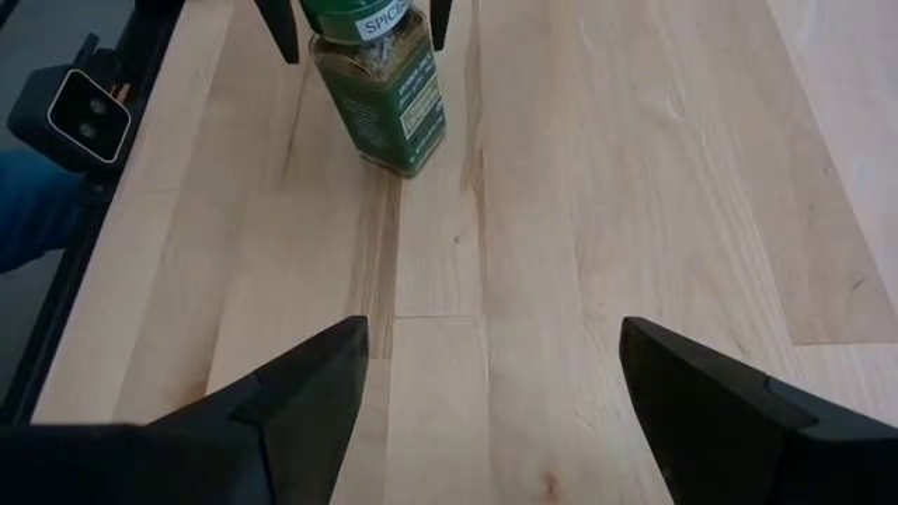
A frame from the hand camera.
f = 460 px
With the gripper as reference, the green-lidded spice jar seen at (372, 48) sits to the left.
Distance from the fingertips to the green lid: 13.6 centimetres.
The fingertips would draw even with the green-lidded spice jar after a forward move of 10.8 centimetres.
